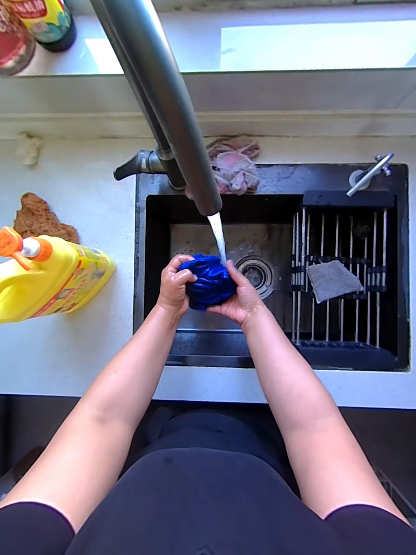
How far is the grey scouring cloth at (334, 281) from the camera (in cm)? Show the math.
Opposite edges: (312, 291), (358, 278)
Actual span ≈ 11.4 cm
Span in the image = √((358 − 312)² + (291 − 278)²) = 48 px
Focal length ≈ 230 px
Depth = focal length × actual span ÷ span in the image = 230 × 11.4 ÷ 48 = 54.6 cm
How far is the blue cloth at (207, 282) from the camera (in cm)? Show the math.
Opposite edges: (198, 254), (216, 305)
Actual span ≈ 10.7 cm
Span in the image = √((216 − 198)² + (305 − 254)²) = 54 px
Depth = focal length × actual span ÷ span in the image = 230 × 10.7 ÷ 54 = 45.6 cm
